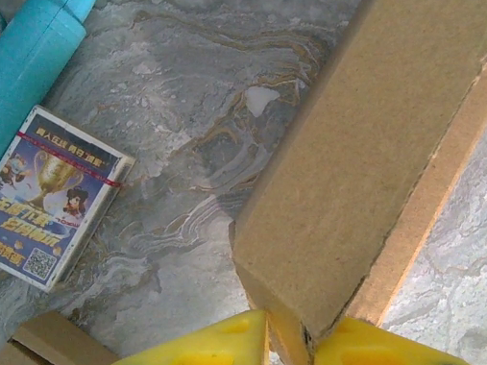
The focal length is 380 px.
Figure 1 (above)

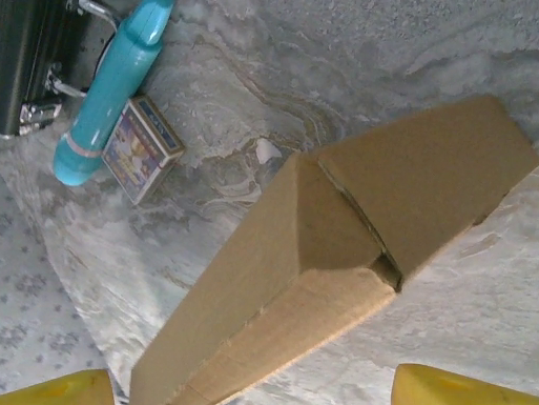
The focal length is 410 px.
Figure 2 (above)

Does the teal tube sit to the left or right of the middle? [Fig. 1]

left

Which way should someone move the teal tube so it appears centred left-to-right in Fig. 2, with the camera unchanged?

right

